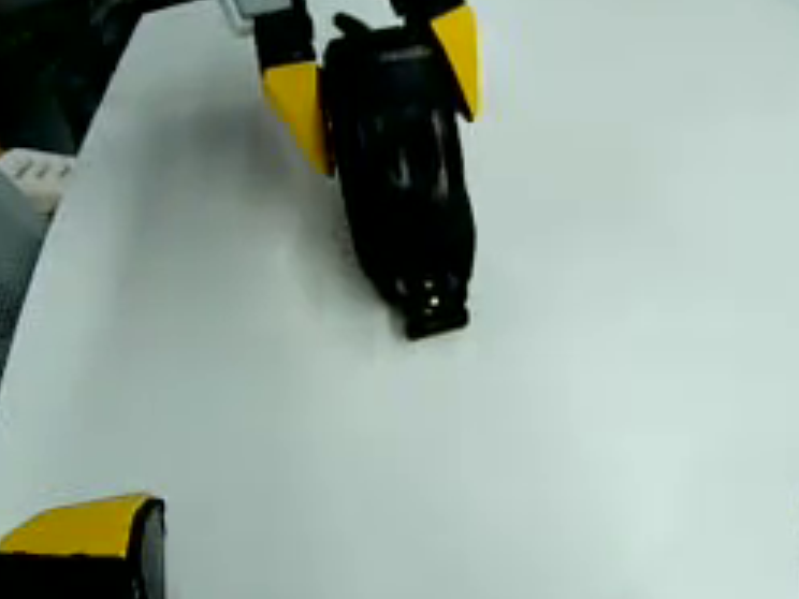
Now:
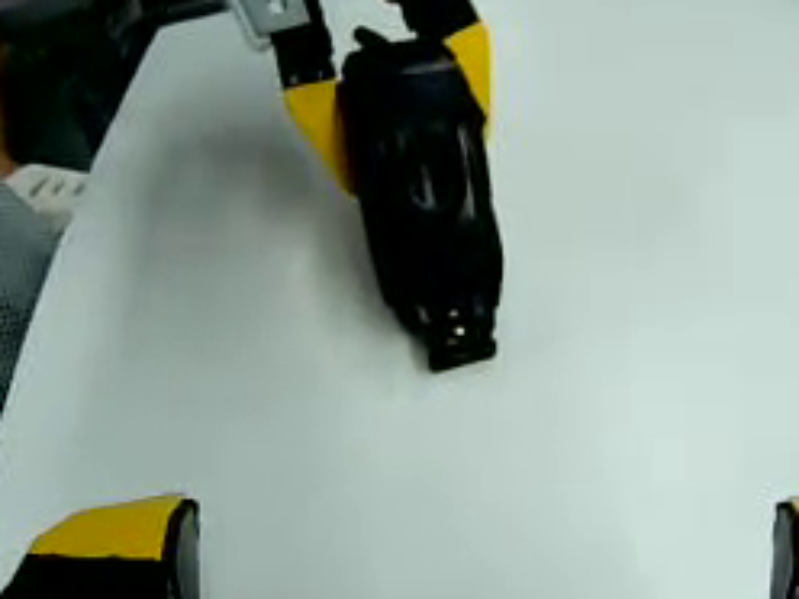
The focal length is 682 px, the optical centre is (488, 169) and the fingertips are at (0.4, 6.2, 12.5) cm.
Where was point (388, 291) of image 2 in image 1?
[367, 265]
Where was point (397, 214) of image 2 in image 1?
[376, 192]
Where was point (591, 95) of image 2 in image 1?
[567, 80]
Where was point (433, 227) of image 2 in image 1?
[409, 204]
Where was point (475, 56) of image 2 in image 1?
[460, 40]
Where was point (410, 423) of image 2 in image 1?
[389, 393]
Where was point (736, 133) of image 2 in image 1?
[710, 120]
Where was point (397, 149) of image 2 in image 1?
[375, 132]
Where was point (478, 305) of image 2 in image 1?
[452, 278]
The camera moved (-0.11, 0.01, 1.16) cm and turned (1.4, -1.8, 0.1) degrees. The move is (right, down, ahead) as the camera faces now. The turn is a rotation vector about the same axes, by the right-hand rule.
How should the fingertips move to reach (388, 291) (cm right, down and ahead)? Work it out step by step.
Same point in image 1: (367, 265)
Lens distortion: small
Corrected for the turn = (367, 265) rotated by (-1.4, 1.8, -0.1) degrees = (389, 282)
Disparity in y = 282 − 291 = -9 px, too small to triangulate
Depth ≈ 24.1 cm
Right of the camera = (x − centre x) × depth / focal length = (388 − 488) × 24.1 / 682 = -3.5 cm
Down from the camera = (y − centre y) × depth / focal length = (291 − 169) × 24.1 / 682 = 4.3 cm
Offset = (right, down, depth) − fingertips = (-3.5, 4.3, 24.1) − (0.4, 6.2, 12.5) = (-3.9, -1.9, 11.6) cm
Would closing now pinch that exact spot? no
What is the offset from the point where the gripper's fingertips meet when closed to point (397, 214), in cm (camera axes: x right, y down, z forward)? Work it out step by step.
Same point in image 1: (376, 192)
Lens distortion: small
Corrected for the turn = (376, 192) rotated by (-1.4, 1.8, -0.1) degrees = (398, 209)
Disparity in y = 209 − 214 = -5 px, too small to triangulate
Depth ≈ 22.1 cm
Right of the camera = (x − centre x) × depth / focal length = (397 − 488) × 22.1 / 682 = -2.9 cm
Down from the camera = (y − centre y) × depth / focal length = (214 − 169) × 22.1 / 682 = 1.5 cm
Offset = (right, down, depth) − fingertips = (-2.9, 1.5, 22.1) − (0.4, 6.2, 12.5) = (-3.3, -4.7, 9.6) cm
Would closing now pinch that exact spot? no
